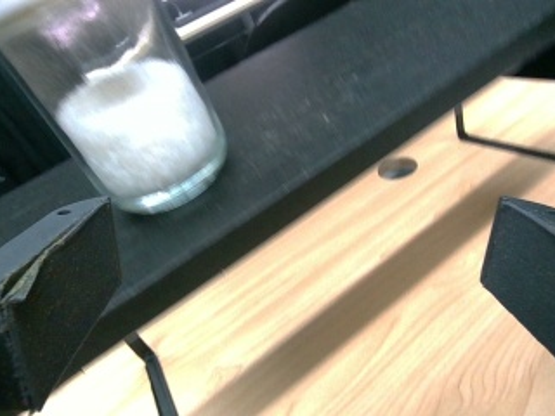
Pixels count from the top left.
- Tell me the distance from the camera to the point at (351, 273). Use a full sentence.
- In this image, the depth of the point at (351, 273) is roughly 13.0 inches.
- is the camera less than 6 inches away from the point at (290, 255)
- nope
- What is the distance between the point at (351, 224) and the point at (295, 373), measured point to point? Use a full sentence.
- Taking depth into account, the point at (351, 224) and the point at (295, 373) are 6.3 inches apart.
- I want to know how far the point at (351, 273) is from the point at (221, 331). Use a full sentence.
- Measured point to point, the point at (351, 273) and the point at (221, 331) are 4.9 inches apart.
